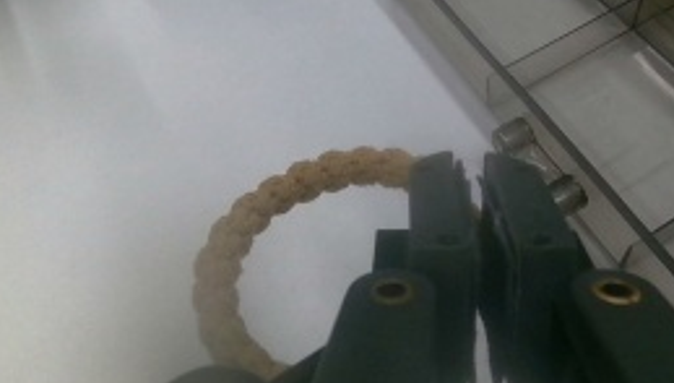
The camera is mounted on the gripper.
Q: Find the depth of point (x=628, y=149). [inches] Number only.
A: 6.9
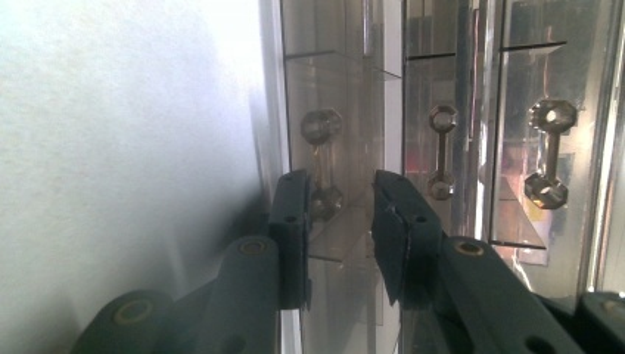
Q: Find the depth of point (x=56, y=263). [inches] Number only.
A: 2.1
